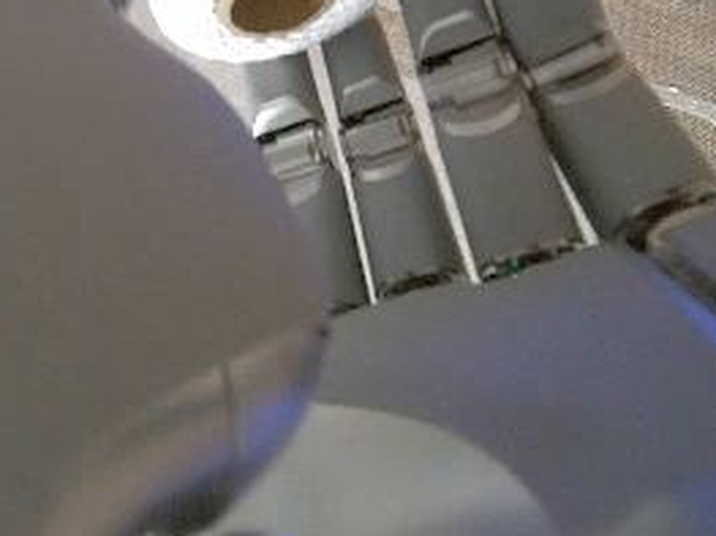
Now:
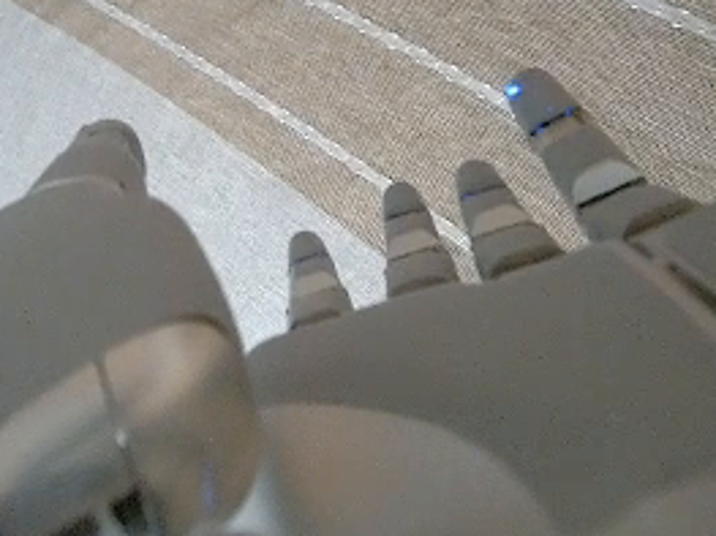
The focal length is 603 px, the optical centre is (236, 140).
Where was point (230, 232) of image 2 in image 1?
hidden
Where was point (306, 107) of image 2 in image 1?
out of view
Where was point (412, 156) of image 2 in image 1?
out of view
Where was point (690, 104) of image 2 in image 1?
out of view
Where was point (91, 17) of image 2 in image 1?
out of view
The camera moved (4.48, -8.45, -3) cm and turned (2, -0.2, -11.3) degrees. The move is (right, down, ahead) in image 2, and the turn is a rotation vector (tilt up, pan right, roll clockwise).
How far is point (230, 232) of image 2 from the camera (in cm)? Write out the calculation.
In image 1: hidden, so can't triangulate
Depth by eye ≈ 61.9 cm
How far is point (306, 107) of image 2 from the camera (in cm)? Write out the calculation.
In image 1: out of view, so can't triangulate
Depth by eye ≈ 58.2 cm
